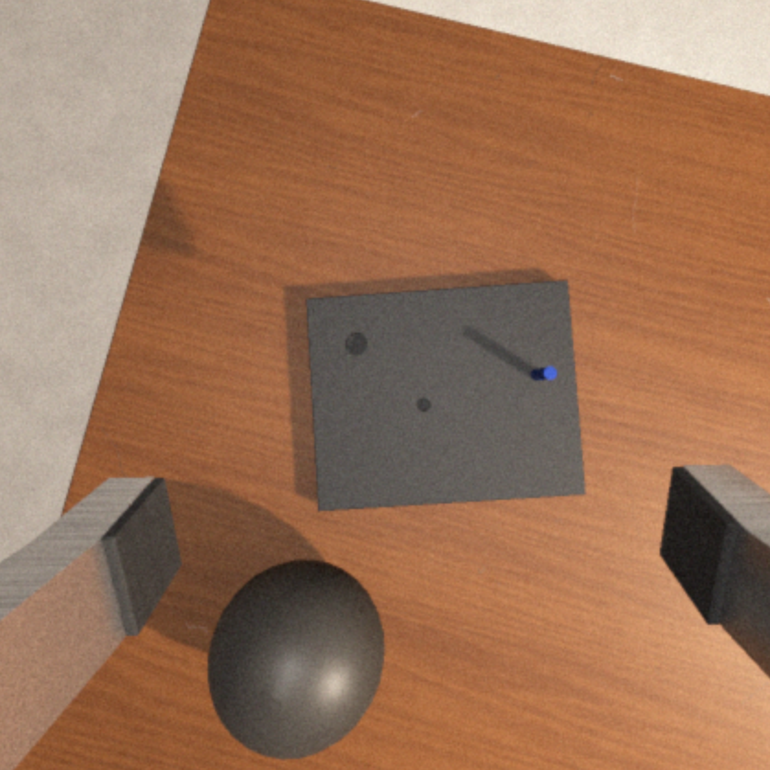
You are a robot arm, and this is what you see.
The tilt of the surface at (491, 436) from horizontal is 0 degrees.
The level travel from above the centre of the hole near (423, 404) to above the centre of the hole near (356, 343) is 4.0 cm.
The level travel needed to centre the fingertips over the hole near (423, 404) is 2.0 cm.
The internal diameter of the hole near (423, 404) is 0.6 cm.
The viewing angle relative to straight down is 4 degrees.
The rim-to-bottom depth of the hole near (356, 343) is 0.6 cm.
